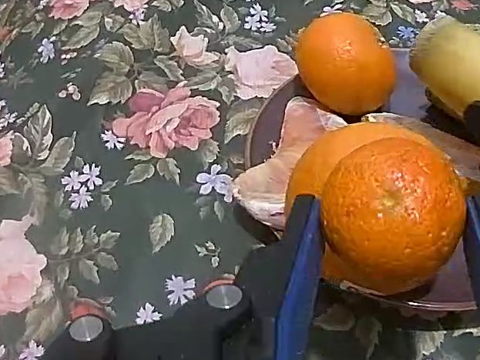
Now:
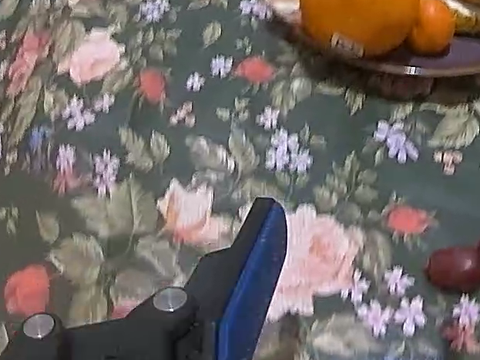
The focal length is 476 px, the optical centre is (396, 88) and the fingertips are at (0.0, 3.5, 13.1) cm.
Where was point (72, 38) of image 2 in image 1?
out of view
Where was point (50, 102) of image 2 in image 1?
out of view
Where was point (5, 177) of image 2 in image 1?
out of view
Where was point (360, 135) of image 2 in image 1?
out of view
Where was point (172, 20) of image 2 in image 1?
[105, 207]
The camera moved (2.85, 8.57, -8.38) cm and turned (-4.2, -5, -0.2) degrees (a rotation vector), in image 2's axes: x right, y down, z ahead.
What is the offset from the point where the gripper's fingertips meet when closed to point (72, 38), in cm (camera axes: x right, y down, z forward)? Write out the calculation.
Match in image 1: out of view, so can't triangulate
Depth: about 24.7 cm
Right of the camera: about -20.4 cm
Down from the camera: about -3.1 cm
From the fingertips = (right, down, depth) - fingertips = (-20.4, -3.1, 24.7) - (0.0, 3.5, 13.1) = (-20.4, -6.6, 11.6) cm
Between the fingers? no
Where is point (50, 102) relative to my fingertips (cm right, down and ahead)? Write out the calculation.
Match in image 1: out of view, so can't triangulate
Depth: about 21.7 cm
Right of the camera: about -19.7 cm
Down from the camera: about 0.8 cm
From the fingertips = (right, down, depth) - fingertips = (-19.7, 0.8, 21.7) - (0.0, 3.5, 13.1) = (-19.7, -2.7, 8.6) cm
Between the fingers? no
